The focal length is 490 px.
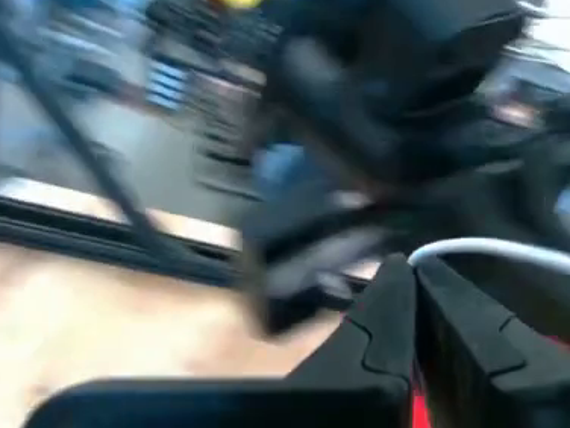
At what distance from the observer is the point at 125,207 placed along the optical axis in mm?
581

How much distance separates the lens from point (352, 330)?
70mm

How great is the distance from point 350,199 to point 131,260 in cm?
46.2

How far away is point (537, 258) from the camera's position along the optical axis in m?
0.150

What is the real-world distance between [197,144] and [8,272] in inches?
113.90

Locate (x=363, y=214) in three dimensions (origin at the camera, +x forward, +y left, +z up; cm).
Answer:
(17.6, -2.8, 0.0)

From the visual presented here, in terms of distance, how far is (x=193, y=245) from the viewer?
64.4 centimetres

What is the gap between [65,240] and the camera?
0.586m

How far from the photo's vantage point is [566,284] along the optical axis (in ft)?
0.496

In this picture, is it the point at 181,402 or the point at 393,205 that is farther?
the point at 393,205

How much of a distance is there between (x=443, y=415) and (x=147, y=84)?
3.705m

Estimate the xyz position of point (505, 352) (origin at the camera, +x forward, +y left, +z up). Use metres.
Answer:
(0.061, -0.028, -0.018)

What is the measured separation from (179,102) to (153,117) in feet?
0.760

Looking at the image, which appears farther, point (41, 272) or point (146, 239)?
point (146, 239)

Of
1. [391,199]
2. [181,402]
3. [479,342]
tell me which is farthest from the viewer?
[391,199]

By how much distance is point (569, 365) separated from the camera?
2.24 inches

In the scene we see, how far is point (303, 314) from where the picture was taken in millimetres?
178

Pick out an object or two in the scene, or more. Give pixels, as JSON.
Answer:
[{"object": "white cord", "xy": [560, 263]}]
